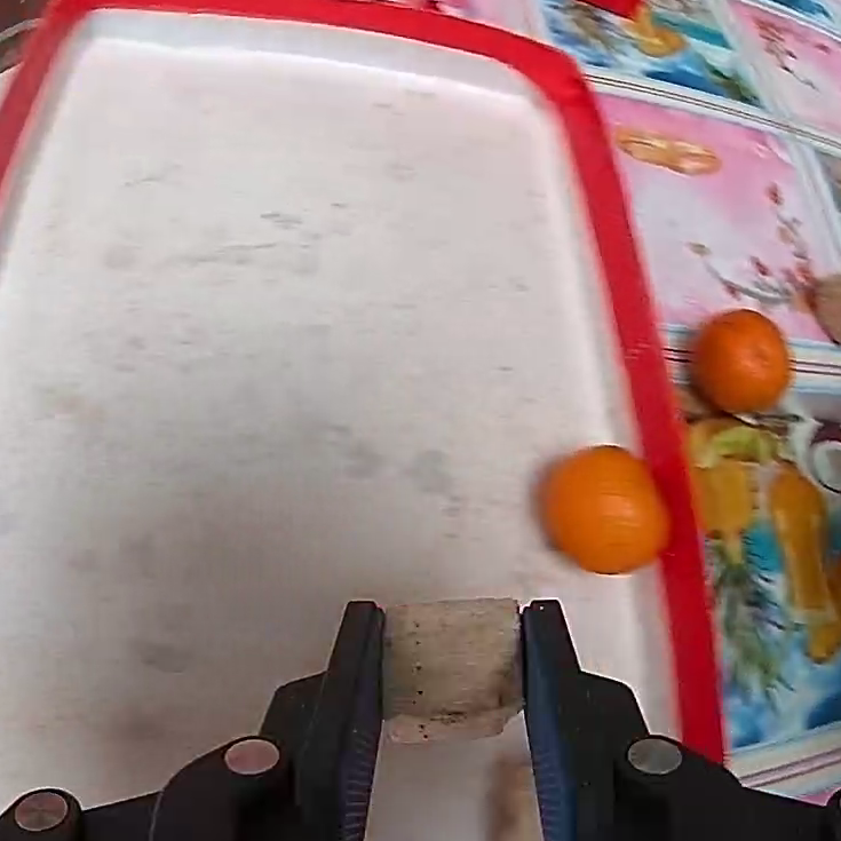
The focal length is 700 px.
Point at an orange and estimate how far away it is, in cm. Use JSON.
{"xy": [607, 510], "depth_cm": 17.5}
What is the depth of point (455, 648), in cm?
11.0
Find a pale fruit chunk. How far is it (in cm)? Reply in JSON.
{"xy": [454, 671], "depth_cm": 11.0}
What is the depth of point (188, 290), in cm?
19.2
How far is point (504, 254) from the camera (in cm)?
23.4
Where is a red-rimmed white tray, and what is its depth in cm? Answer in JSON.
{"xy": [280, 285], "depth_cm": 20.1}
